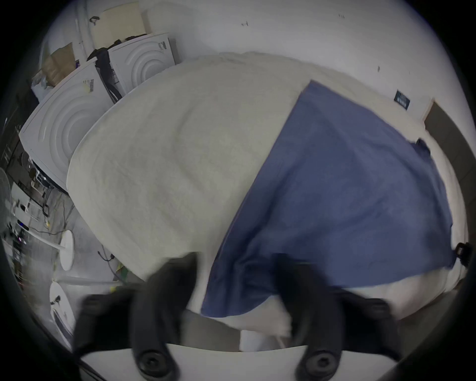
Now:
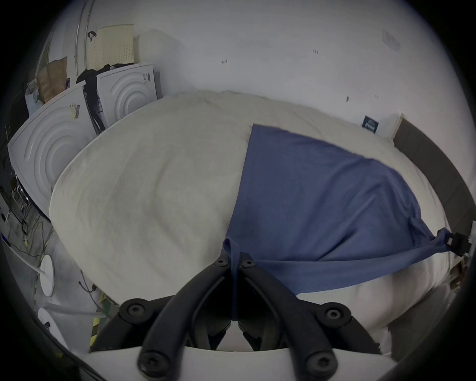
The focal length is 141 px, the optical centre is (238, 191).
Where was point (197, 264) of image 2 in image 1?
[226, 214]
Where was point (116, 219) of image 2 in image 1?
[131, 170]
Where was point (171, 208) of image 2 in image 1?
[196, 151]
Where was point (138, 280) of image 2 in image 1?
[149, 237]
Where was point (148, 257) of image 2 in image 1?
[164, 206]
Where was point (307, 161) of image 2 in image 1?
[347, 115]
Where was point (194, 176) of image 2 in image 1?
[223, 119]
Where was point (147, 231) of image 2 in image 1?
[166, 177]
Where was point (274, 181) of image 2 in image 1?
[315, 128]
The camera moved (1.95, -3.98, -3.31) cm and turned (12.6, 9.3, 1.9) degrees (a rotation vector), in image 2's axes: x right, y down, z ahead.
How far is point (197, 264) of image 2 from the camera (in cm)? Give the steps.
Match in image 1: (226, 214)
Lens distortion: too large to triangulate
Depth ≈ 15.6 cm
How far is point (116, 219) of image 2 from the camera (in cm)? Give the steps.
Match in image 1: (131, 170)
Lens distortion: too large to triangulate
Depth ≈ 18.3 cm
